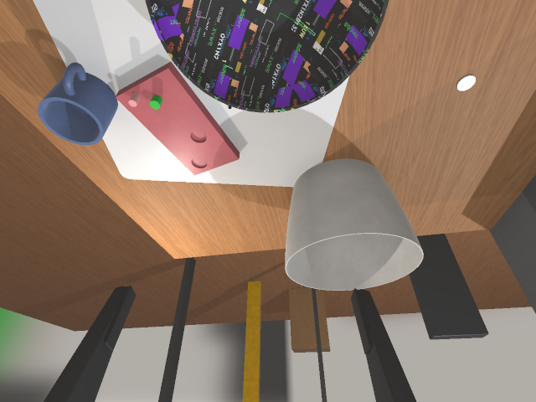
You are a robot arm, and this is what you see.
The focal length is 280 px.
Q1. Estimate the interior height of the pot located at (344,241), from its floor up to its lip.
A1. roughly 0.169m

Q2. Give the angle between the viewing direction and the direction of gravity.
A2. roughly 53 deg

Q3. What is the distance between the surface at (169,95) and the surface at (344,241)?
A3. roughly 0.457m

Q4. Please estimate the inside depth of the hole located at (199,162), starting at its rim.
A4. roughly 0.003m

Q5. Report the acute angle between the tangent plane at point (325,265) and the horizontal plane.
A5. roughly 84 deg

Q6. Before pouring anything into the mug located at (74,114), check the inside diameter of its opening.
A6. roughly 0.068m

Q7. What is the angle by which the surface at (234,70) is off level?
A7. roughly 47 deg

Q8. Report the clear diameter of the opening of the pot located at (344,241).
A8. roughly 0.226m

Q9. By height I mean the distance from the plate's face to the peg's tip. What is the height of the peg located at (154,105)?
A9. roughly 0.015m

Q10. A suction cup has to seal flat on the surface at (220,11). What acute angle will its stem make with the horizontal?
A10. roughly 59 deg

